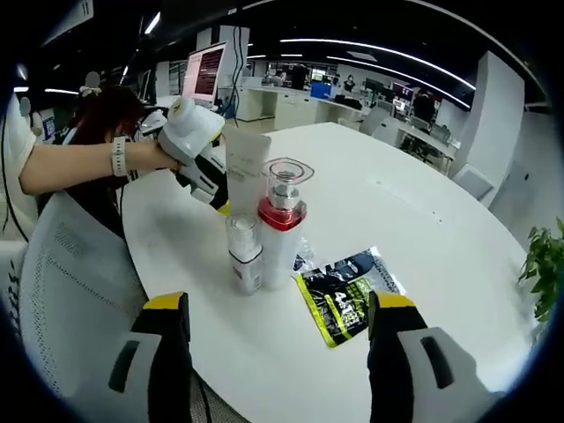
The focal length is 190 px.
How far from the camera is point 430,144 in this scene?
155.5 cm

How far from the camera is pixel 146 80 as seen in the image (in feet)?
2.54

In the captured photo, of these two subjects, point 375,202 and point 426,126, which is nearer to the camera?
point 375,202

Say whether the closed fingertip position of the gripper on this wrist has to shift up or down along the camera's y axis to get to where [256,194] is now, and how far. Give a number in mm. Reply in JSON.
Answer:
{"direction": "up", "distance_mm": 72}

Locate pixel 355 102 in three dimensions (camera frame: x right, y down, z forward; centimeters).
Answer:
(100.3, -143.7, 200.1)

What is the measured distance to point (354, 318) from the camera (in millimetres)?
203

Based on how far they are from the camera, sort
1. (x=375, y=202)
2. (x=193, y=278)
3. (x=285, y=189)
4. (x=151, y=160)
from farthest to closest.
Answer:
1. (x=375, y=202)
2. (x=193, y=278)
3. (x=151, y=160)
4. (x=285, y=189)

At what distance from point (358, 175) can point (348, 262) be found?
0.33 metres

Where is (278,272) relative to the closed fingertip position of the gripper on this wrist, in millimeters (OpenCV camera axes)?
(-13, 14, 76)

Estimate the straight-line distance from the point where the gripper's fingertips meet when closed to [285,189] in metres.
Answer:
0.08

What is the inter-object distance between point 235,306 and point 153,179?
1.324ft

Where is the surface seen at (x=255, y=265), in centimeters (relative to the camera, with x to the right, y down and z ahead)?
(-2.5, 5.6, 18.7)

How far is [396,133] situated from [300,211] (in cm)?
228.1

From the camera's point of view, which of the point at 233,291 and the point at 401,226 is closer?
the point at 233,291

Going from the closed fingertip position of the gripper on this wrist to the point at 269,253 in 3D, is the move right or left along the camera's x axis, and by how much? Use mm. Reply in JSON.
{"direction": "left", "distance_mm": 21}

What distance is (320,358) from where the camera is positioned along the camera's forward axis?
0.540 feet

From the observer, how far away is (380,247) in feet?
1.00

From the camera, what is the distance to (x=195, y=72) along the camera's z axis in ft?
1.73

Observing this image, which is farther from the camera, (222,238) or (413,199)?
(413,199)

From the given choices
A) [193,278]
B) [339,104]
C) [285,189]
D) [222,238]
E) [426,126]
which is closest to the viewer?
[285,189]

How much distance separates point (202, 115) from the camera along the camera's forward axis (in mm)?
195

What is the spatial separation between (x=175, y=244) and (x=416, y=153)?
140.52 inches

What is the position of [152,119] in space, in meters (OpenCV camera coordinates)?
(-0.435, -0.316, 0.469)

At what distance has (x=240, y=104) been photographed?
3.14m

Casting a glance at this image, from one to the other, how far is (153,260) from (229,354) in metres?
0.19

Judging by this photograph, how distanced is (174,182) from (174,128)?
26.4 centimetres

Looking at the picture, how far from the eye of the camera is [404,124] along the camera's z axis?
6.970 ft
